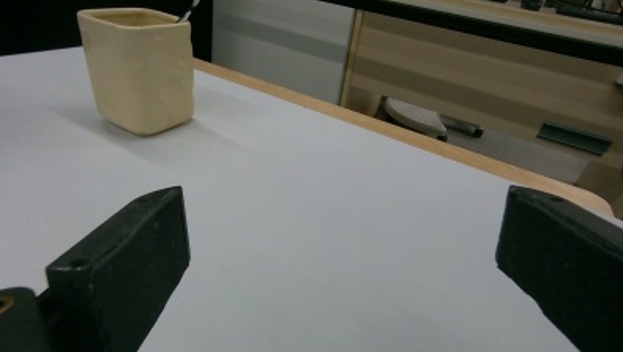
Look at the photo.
<question>What's the z-distance of pixel (x=529, y=109) from the camera? (in centimetres) Just the number.</question>
<answer>126.3</answer>
<question>If you measured from the camera, would pixel (x=622, y=338) or pixel (x=341, y=300) be closer?</question>
<answer>pixel (x=622, y=338)</answer>
<question>Which one is closer to the lens, pixel (x=551, y=157) or pixel (x=339, y=256), in this image?</question>
<answer>pixel (x=339, y=256)</answer>
<question>Guess how far pixel (x=204, y=59) is from the lens. (in centimetres) Just the number.</question>
<answer>168.6</answer>
<question>Please report the distance between the lens and pixel (x=573, y=22). (in centimetres) Just the number.</question>
<answer>106.2</answer>
<question>How long would a straight line from pixel (x=573, y=22) to pixel (x=339, y=256) be? (in centimetres) Just the number.</question>
<answer>125.9</answer>
